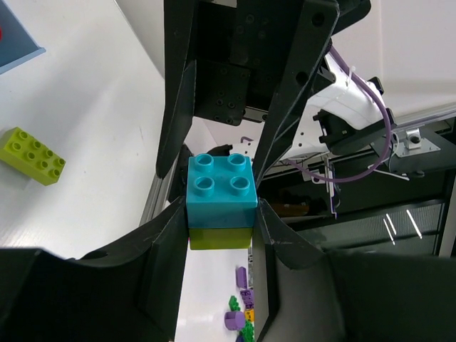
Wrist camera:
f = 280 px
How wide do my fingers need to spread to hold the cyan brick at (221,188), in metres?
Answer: about 0.03 m
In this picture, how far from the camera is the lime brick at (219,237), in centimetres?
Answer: about 14 cm
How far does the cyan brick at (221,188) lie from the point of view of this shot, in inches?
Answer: about 5 in
